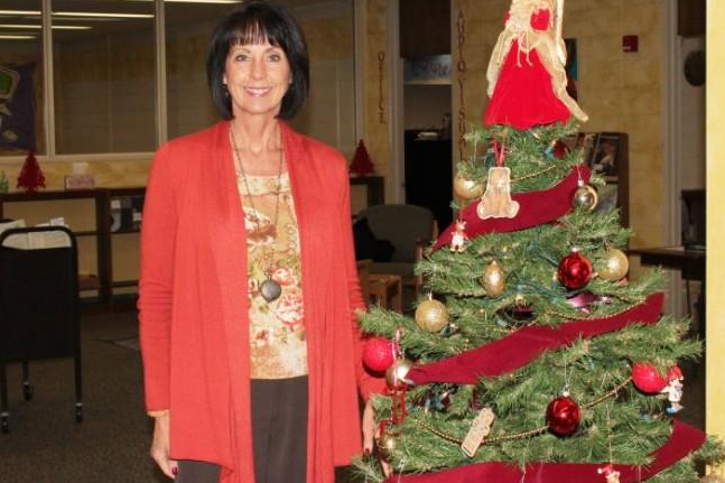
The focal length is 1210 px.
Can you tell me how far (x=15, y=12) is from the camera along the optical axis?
32.8 feet

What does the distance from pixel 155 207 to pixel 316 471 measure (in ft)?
2.12

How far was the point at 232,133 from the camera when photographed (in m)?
2.60

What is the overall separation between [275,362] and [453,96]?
796cm

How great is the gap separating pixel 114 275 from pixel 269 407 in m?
7.93

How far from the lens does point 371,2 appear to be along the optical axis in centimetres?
1125

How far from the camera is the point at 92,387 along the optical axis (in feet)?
23.2

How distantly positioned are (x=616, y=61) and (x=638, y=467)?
22.5 feet

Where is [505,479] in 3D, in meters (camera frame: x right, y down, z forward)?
(0.27, 0.45, 2.32)

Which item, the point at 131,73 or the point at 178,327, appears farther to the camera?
the point at 131,73

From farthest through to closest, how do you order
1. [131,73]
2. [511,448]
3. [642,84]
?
[131,73] → [642,84] → [511,448]

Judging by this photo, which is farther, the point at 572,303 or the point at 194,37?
the point at 194,37

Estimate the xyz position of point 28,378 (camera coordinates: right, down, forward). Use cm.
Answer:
(-189, 77, 682)

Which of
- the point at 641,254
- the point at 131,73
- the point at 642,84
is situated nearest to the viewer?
the point at 641,254

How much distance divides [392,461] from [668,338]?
0.59 meters

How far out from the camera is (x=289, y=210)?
100 inches

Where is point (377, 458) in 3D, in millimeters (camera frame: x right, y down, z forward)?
(31, 463, 2582)

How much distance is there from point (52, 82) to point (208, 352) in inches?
320

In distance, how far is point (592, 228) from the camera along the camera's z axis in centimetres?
235

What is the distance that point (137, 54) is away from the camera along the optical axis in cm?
1060

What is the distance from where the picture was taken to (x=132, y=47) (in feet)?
34.8

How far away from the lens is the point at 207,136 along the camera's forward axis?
258 cm

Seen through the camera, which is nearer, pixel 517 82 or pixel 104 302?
pixel 517 82
